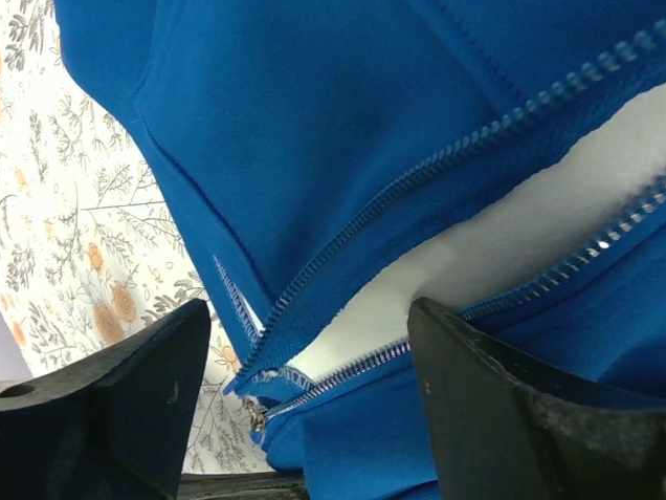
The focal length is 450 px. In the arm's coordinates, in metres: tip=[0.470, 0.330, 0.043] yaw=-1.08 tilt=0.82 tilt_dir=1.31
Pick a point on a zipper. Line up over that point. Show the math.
Zipper: pixel (567, 88)
Where the gripper would land: (314, 306)
Offset right in the picture ≈ 0.064 m
Offset up in the picture ≈ 0.068 m
Picture right, in the arm's axes = (cos(yaw), sin(yaw)) = (cos(-1.08), sin(-1.08)) = (0.471, -0.882)
Picture up, in the arm's axes = (-sin(yaw), cos(yaw)) = (0.882, 0.471)
Move = offset right × picture right + offset up × picture up = 0.064 × (0.471, -0.882) + 0.068 × (0.882, 0.471) = (0.090, -0.024) m
Goal = tip + move = (0.470, 0.330) + (0.090, -0.024) = (0.560, 0.306) m
Distance to move = √(0.090² + (-0.024)²) = 0.093 m
Lined up before moving (within 0.02 m)? 0.093 ≥ 0.02, so no
